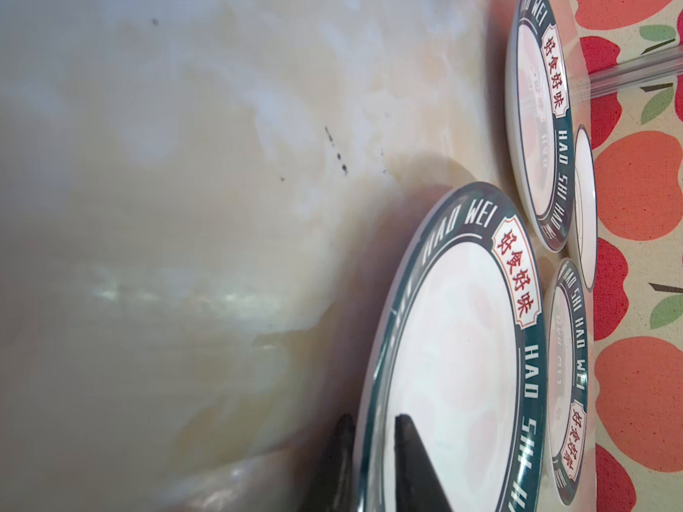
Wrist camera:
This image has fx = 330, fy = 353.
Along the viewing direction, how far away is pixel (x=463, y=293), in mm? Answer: About 143 millimetres.
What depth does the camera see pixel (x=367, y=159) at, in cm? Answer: About 10.8 centimetres.
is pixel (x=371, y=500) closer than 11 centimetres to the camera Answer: Yes.
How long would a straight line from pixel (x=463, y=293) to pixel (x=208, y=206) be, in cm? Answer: About 11.2 centimetres.
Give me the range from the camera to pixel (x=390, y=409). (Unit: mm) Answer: About 103 millimetres.
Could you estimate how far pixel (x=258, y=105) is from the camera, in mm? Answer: About 80 millimetres.
